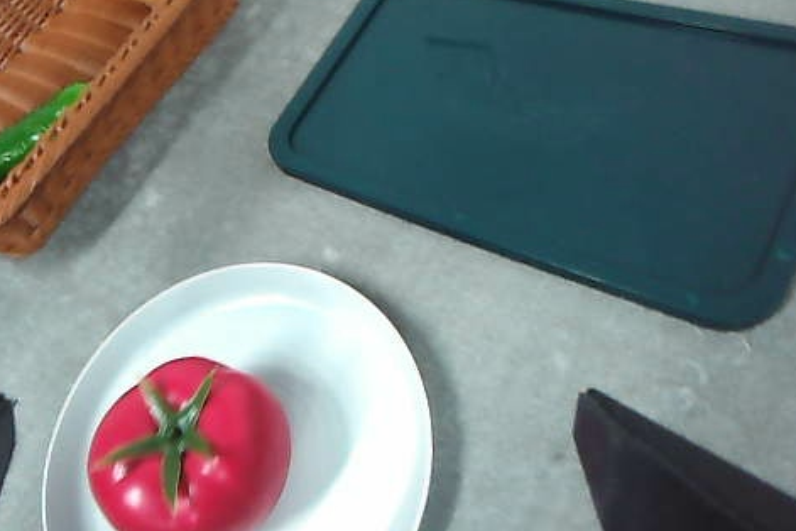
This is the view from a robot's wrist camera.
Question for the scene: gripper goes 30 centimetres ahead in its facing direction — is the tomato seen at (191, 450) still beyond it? Nope.
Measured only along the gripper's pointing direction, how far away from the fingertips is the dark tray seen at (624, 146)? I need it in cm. 25.3 centimetres.
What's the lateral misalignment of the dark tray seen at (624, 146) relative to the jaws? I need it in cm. Right 15.8 centimetres.
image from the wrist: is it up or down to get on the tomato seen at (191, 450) Down.
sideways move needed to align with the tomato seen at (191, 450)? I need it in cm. Left 4.1 centimetres.
